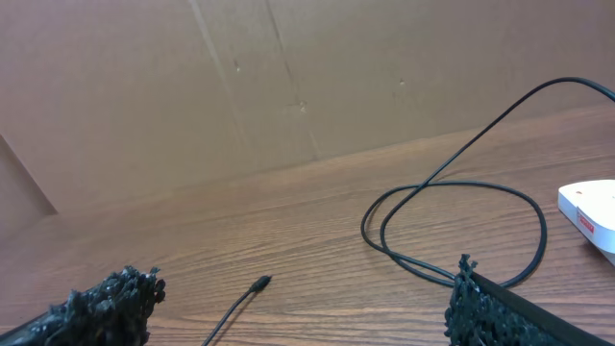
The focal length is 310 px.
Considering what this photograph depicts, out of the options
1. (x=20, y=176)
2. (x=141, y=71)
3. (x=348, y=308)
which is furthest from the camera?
(x=20, y=176)

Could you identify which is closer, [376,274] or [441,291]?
[441,291]

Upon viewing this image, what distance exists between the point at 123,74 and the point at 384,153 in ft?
1.891

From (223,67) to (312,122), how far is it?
8.19 inches

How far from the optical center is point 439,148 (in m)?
0.540

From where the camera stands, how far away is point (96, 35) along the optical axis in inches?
25.24

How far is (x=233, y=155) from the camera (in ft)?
2.308

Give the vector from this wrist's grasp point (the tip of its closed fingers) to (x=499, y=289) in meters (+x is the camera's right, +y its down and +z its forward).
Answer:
(0.049, -0.005, -0.017)

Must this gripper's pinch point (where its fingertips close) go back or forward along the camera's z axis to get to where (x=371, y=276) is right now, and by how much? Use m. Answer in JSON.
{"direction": "forward", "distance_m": 0.241}

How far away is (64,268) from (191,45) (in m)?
0.492

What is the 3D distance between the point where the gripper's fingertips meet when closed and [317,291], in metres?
0.264

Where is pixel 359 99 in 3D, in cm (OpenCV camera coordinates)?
(10.5, -13.6, 59.2)

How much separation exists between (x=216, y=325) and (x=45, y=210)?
89.3 centimetres

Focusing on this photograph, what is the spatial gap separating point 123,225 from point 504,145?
760mm

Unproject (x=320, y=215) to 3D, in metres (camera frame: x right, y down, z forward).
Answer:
(0.024, 0.067, 0.472)

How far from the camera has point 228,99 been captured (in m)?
0.646

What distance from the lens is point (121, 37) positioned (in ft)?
2.074

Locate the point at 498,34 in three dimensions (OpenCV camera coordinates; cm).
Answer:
(31.3, -22.1, 49.9)

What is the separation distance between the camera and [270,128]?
25.82 inches

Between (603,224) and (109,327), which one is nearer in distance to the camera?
(109,327)

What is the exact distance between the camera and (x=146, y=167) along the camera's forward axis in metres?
0.770

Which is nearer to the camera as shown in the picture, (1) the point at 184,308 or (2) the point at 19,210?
(1) the point at 184,308

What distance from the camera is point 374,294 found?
1.031 ft

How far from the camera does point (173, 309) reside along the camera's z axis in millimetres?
387

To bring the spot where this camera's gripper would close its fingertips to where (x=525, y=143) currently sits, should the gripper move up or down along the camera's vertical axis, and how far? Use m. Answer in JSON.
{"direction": "up", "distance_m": 0.077}

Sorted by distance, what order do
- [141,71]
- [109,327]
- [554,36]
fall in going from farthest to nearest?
[141,71] → [554,36] → [109,327]

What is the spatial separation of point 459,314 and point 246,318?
0.295 metres
